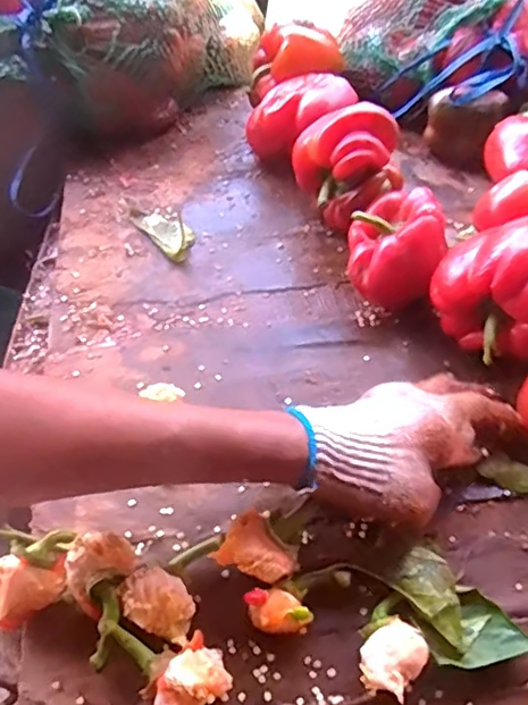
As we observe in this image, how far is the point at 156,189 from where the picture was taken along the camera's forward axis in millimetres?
628

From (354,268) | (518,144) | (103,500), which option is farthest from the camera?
(518,144)

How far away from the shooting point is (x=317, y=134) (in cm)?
54.0

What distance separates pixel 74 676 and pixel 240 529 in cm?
13.4

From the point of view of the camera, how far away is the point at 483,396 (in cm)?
43.9

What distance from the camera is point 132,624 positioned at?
358 millimetres

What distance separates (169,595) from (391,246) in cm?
29.9

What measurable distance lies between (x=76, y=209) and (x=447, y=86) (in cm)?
37.0

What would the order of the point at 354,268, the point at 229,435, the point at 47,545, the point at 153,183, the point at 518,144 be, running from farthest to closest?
the point at 153,183
the point at 518,144
the point at 354,268
the point at 47,545
the point at 229,435

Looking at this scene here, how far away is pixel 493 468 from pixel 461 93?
1.179 feet

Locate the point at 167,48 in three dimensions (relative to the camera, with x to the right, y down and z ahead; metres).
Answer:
(-0.093, -0.291, 0.639)

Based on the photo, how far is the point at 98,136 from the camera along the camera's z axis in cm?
67.6

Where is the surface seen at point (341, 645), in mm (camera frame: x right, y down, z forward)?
(47, 180, 378)

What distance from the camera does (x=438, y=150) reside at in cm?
64.5

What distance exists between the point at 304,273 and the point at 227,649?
315 mm

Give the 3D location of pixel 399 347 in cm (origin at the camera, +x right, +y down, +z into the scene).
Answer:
(10.8, -0.3, 51.1)

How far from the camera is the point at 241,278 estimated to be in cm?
55.6

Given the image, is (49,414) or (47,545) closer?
(49,414)

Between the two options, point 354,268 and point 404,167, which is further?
point 404,167

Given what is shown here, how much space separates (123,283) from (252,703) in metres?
0.345

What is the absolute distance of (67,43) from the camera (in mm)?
622

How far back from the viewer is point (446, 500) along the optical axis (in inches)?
17.13

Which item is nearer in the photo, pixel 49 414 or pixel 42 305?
pixel 49 414
